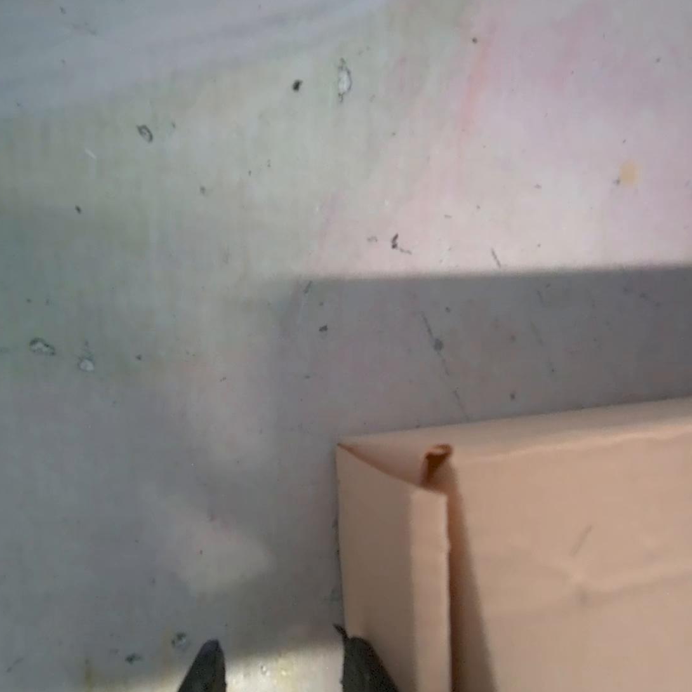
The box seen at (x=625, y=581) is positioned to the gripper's right.
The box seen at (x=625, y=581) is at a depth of 82 millimeters.
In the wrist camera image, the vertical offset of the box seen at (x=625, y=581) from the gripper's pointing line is 22 millimeters up.
